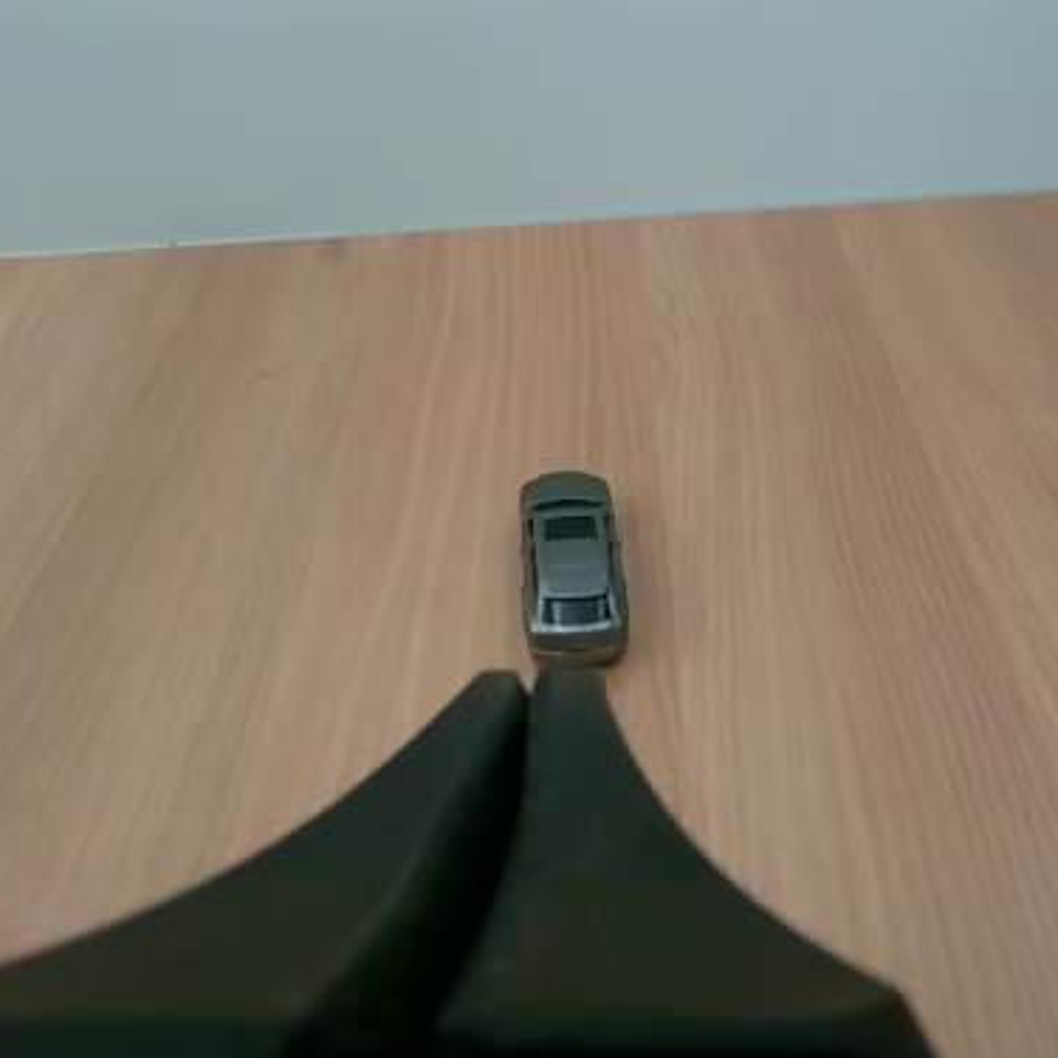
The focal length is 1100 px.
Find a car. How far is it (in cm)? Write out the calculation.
Location: (574, 582)
Endpoints: (522, 569), (620, 567)
Size in the image = sqrt((620 - 522)^2 + (569 - 567)^2) = 98 px
Actual size ≈ 2.5 cm
Depth = focal length * actual size / size in the image = 1100 * 2.5 / 98 = 28.1 cm
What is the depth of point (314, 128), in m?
0.444
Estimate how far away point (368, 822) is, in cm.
7.8
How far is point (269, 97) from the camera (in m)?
0.435
